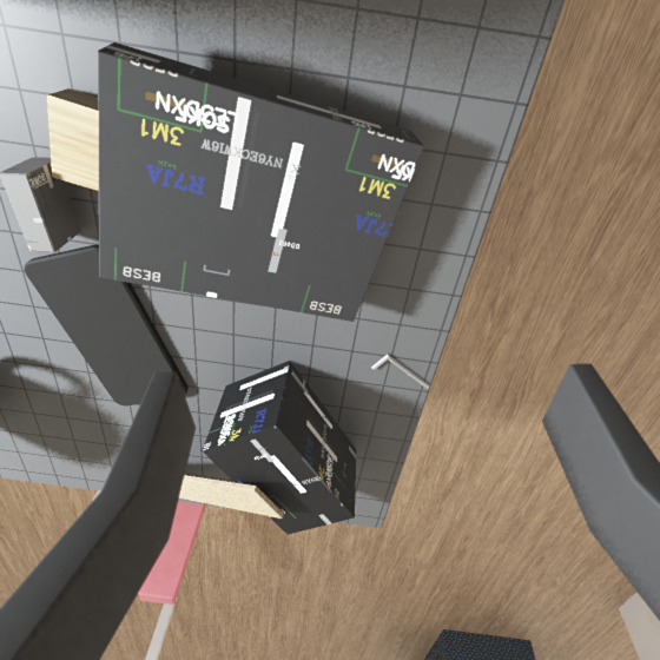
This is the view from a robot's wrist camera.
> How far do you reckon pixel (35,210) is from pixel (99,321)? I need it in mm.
~104 millimetres
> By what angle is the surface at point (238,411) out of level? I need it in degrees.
~90 deg
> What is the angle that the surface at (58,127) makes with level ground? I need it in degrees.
~0 deg
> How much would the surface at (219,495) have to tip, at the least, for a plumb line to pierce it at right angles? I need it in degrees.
~23 deg
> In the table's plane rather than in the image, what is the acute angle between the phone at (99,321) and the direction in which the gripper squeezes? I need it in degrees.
~77 deg
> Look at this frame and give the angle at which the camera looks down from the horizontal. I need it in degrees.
~54 deg
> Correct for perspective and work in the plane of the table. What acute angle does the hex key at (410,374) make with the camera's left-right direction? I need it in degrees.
~40 deg
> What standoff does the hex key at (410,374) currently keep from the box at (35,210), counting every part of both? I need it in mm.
~240 millimetres
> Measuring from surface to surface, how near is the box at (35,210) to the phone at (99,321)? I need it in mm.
~11 millimetres
